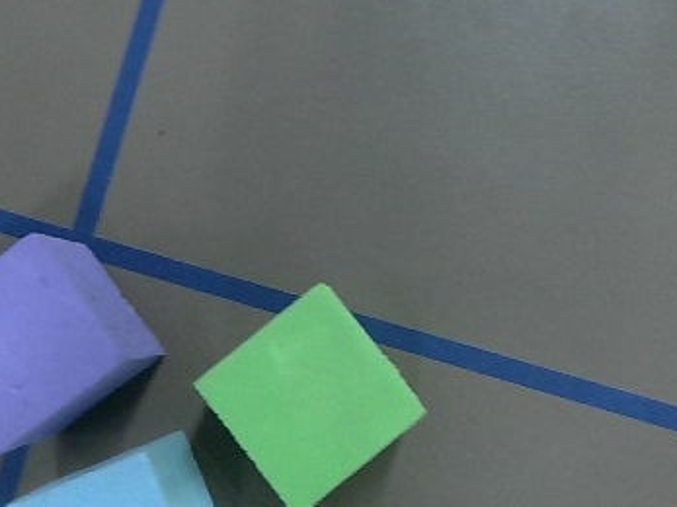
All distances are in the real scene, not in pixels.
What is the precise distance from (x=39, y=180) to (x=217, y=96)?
8.6 cm

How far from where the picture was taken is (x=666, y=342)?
1.222 ft

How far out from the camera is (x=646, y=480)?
0.369 m

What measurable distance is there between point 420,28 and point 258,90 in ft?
0.247

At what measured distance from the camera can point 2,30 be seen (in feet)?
1.315

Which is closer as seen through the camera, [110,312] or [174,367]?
[110,312]

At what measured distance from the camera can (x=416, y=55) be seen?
388mm

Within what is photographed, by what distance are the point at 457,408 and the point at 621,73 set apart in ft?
0.521

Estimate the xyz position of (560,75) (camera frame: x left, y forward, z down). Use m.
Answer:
(-0.095, 0.383, -0.076)

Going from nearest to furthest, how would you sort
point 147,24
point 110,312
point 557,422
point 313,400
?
point 313,400 < point 110,312 < point 557,422 < point 147,24

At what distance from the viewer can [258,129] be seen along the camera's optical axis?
0.391 meters

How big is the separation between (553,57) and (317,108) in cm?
10.4

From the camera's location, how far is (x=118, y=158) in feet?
1.294

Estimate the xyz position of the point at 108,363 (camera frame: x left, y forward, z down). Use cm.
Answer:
(8.4, 33.0, 4.0)

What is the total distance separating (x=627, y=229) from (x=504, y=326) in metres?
0.066

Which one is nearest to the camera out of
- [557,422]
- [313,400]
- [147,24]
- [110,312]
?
[313,400]

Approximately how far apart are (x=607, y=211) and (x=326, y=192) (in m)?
0.119

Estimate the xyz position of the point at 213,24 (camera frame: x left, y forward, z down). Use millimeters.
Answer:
(55, 395, -100)

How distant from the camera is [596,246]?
1.238 feet

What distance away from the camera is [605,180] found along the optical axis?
0.379m

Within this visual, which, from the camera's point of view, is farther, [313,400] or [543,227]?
[543,227]

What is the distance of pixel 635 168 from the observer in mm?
378

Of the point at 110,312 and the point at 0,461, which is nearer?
the point at 110,312
